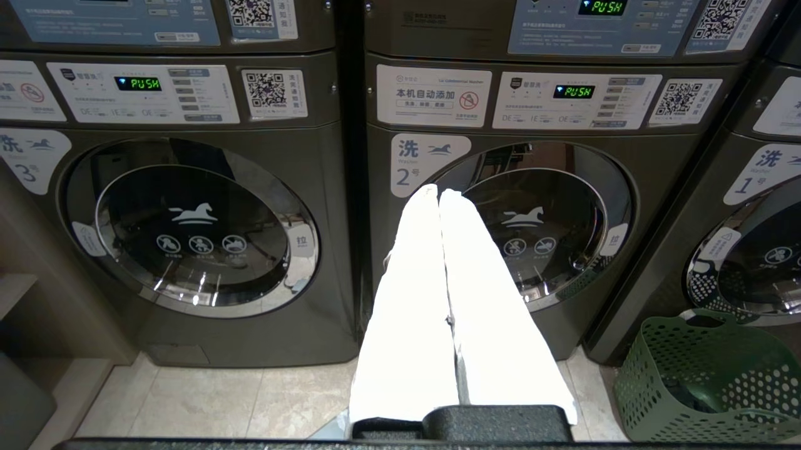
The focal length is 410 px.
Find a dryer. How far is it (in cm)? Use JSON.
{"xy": [171, 152], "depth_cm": 77.4}
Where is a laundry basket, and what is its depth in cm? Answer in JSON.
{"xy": [733, 369], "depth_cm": 119.7}
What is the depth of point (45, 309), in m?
1.10
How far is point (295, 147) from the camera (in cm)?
77.9
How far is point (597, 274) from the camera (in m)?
1.05
